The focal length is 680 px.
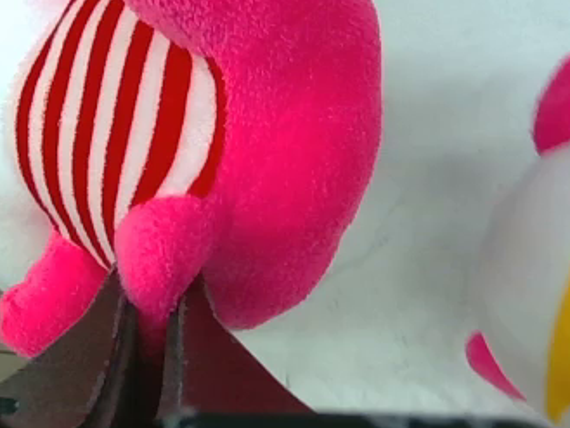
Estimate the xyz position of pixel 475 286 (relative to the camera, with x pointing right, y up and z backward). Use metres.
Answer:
(0.061, -0.024, -0.233)

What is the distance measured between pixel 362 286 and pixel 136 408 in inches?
10.01

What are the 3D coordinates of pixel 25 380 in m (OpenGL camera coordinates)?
(-0.032, -0.021, -0.081)

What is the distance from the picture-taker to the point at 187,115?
0.131m

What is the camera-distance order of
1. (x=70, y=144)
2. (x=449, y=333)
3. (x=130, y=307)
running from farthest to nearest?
(x=449, y=333), (x=70, y=144), (x=130, y=307)

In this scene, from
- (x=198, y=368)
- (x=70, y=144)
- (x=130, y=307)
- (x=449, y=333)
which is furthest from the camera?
(x=449, y=333)

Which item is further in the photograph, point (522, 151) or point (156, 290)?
point (522, 151)

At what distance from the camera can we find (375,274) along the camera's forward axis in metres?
0.332

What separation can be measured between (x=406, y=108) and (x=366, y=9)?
0.211m

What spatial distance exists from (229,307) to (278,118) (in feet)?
0.137

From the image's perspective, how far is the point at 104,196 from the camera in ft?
0.475

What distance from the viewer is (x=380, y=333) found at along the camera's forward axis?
0.324 m

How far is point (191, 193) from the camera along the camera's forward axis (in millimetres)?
129

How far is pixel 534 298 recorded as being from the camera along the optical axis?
0.209 metres

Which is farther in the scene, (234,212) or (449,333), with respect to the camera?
(449,333)

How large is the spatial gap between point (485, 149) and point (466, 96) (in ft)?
0.092

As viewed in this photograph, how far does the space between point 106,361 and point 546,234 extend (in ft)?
0.496

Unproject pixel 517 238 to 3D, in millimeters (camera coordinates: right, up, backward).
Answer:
(68, -7, -214)

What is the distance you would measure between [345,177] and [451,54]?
8.57 inches

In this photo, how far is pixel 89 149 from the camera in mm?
147

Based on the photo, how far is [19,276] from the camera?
185 millimetres

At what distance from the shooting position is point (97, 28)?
147 millimetres

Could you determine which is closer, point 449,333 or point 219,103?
point 219,103
